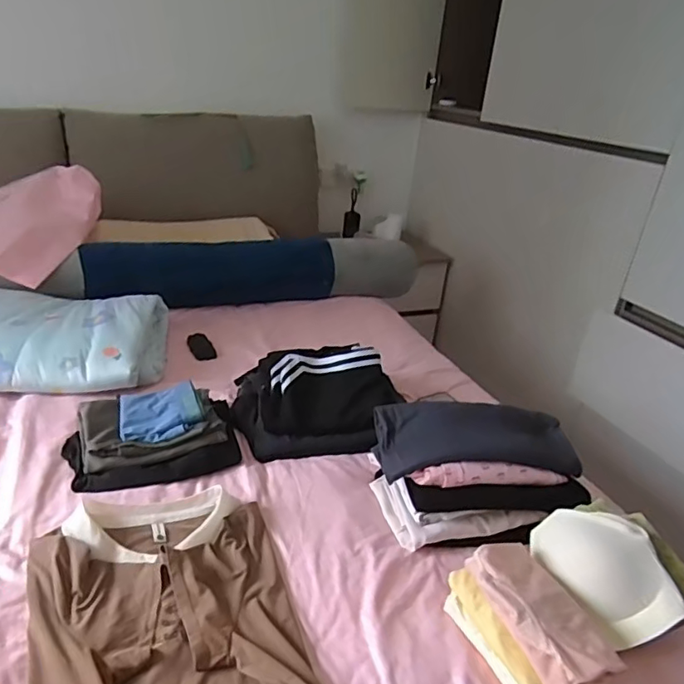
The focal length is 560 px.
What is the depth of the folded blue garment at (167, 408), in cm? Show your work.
Endpoints: (118, 424), (202, 404)
Physical size ~ 15.7 cm
Size in pixels = sqrt((202 - 118)**2 + (424 - 404)**2) = 86 px
Depth = focal length * physical size / size in pixels = 560 * 15.7 / 86 = 102.2 cm
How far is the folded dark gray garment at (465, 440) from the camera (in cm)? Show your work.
Endpoints: (373, 452), (575, 449)
Physical size ~ 32.2 cm
Size in pixels = sqrt((575 - 373)**2 + (452 - 449)**2) = 202 px
Depth = focal length * physical size / size in pixels = 560 * 32.2 / 202 = 89.3 cm
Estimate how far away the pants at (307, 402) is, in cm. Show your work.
Endpoints: (230, 416), (404, 399)
Physical size ~ 34.6 cm
Size in pixels = sqrt((404 - 230)**2 + (416 - 399)**2) = 175 px
Depth = focal length * physical size / size in pixels = 560 * 34.6 / 175 = 110.7 cm
